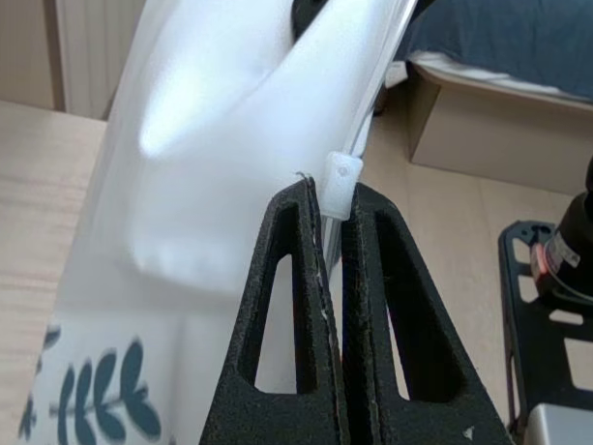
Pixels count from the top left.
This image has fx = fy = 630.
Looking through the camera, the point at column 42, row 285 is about 324 mm away.
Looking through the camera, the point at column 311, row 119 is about 147 mm away.
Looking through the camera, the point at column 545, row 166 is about 1561 mm away.
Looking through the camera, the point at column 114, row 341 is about 175 mm away.
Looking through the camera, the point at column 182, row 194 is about 166 mm away.
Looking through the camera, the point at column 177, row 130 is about 171 mm away.
